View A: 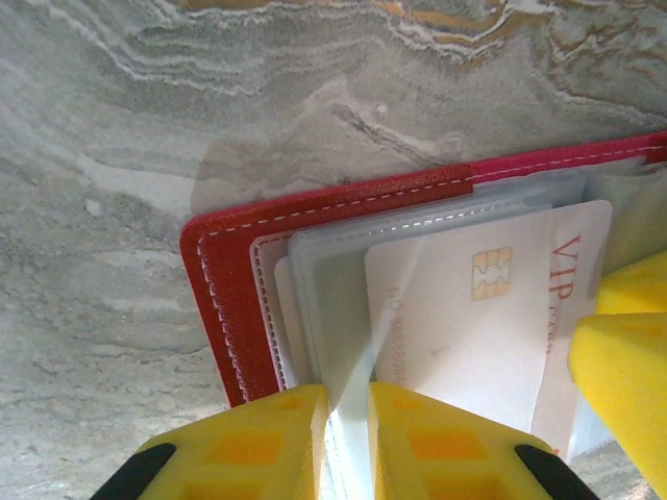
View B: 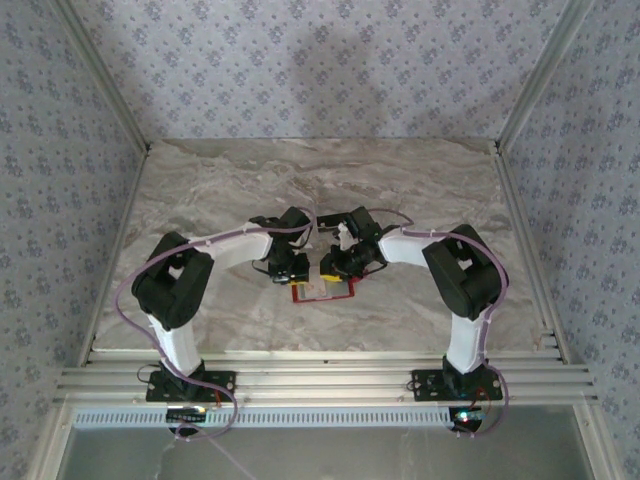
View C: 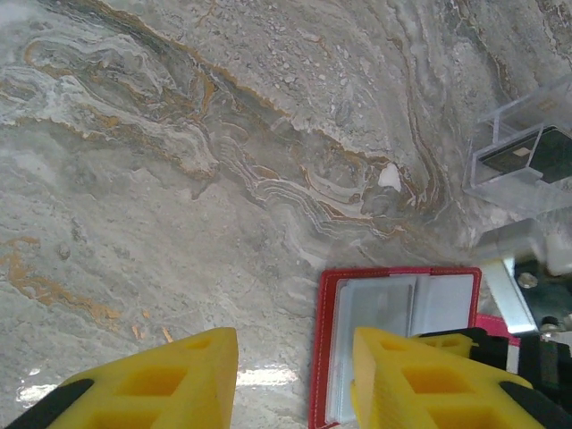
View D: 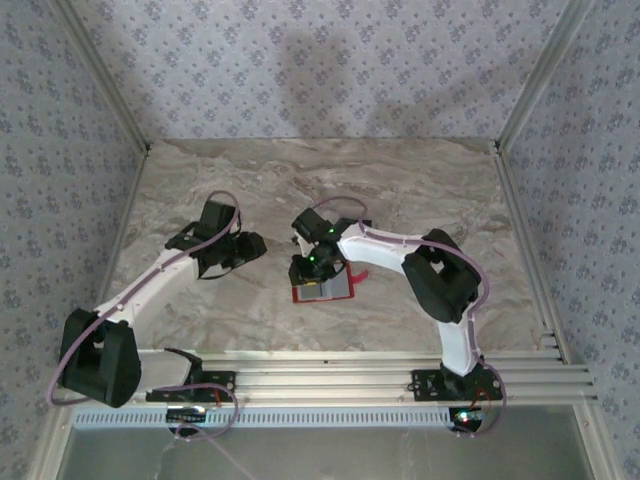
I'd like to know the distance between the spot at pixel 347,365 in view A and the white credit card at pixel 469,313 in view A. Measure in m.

0.029

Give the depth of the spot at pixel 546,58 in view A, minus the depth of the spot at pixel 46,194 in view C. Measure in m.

-0.072

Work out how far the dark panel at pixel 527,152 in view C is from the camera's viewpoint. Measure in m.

0.260

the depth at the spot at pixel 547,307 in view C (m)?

0.136

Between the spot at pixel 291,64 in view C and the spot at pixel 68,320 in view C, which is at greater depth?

spot at pixel 291,64 in view C

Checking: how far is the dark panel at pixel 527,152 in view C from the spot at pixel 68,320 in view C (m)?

0.311

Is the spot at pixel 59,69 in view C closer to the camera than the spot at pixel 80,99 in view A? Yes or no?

no

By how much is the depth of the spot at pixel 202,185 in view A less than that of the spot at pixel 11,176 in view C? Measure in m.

0.072

